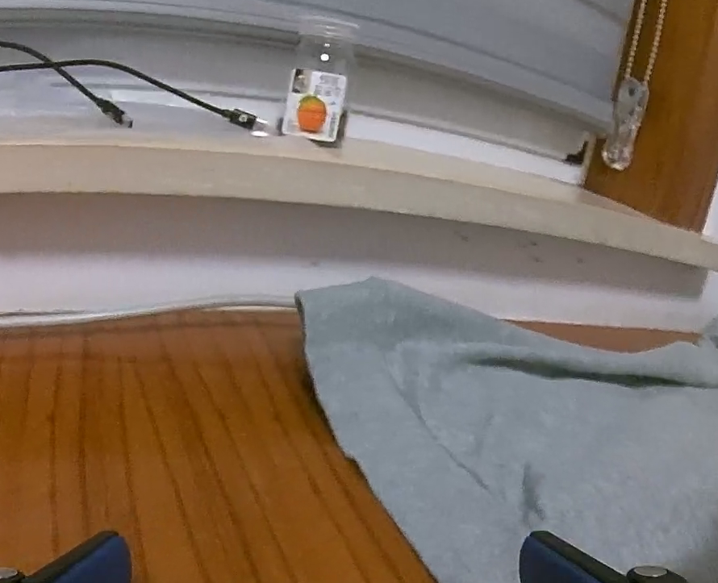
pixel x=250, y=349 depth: 34.3 centimeters
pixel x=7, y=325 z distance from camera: 29.7 centimeters
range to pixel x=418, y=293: 35.9 centimeters
